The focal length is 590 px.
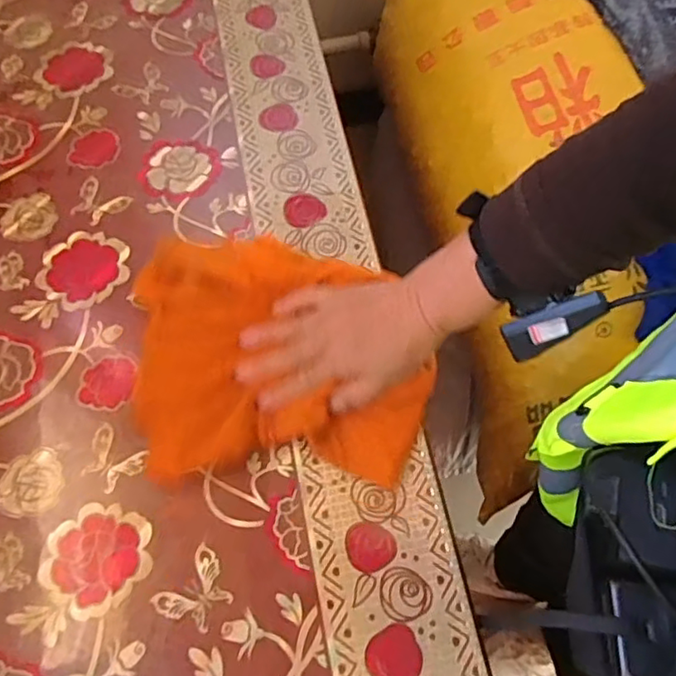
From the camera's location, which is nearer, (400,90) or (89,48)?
(89,48)

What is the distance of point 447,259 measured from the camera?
1.384ft

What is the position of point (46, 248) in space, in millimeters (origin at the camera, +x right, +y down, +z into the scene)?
(-258, -79, 523)

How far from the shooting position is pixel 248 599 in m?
0.413

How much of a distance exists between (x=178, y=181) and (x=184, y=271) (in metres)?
0.131

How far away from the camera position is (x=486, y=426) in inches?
32.31

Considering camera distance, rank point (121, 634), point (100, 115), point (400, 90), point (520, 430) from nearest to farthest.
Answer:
point (121, 634) → point (100, 115) → point (520, 430) → point (400, 90)

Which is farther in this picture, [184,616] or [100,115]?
[100,115]

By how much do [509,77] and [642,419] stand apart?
27.15 inches

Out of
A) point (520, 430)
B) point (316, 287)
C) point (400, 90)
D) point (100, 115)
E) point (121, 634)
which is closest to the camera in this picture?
point (121, 634)

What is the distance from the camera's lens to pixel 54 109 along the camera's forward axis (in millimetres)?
591

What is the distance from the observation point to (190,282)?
460 millimetres

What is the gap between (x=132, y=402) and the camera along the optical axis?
17.80 inches

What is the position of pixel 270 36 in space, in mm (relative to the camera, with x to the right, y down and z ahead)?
(-73, -326, 639)

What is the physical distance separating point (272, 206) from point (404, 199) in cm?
74.4

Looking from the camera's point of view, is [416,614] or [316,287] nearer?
[416,614]

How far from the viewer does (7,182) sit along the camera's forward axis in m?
0.552

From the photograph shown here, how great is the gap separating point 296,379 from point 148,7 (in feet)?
1.563

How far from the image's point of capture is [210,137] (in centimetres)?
57.7

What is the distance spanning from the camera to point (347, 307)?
463mm

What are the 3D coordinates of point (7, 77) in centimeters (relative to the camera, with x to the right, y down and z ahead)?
(-34.0, -26.8, 60.7)

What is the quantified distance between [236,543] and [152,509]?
2.66 inches

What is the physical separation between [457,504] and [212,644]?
0.805 metres
